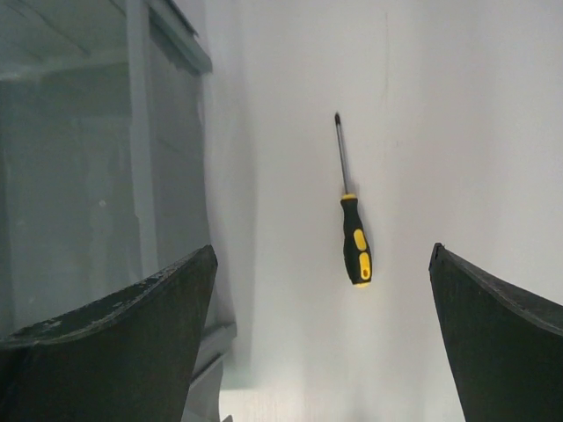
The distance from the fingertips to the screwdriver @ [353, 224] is 274 mm.
